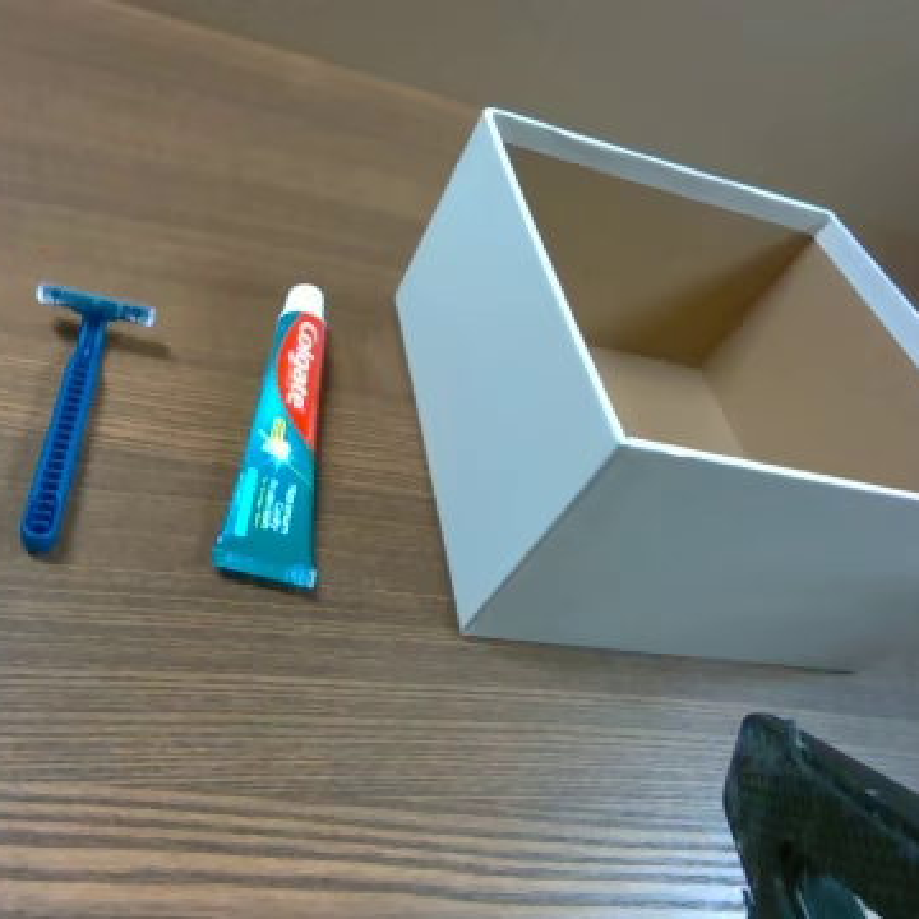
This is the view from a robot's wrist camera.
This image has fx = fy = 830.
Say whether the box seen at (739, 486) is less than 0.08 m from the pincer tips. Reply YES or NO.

NO

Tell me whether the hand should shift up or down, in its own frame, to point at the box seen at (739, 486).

down

